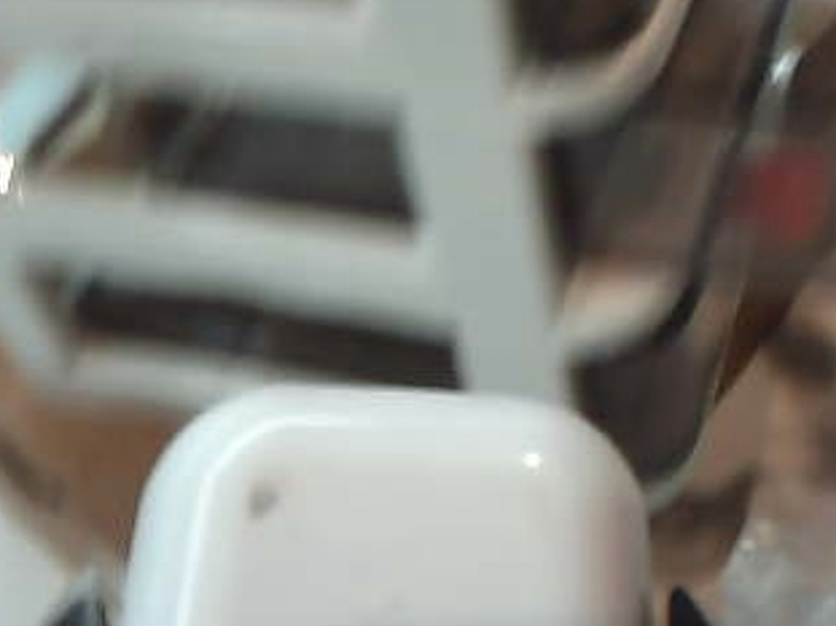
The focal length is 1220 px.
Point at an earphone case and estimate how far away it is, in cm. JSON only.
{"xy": [383, 608], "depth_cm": 8.8}
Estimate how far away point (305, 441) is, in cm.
9.4
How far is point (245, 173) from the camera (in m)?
0.238
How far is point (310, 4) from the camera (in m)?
0.186
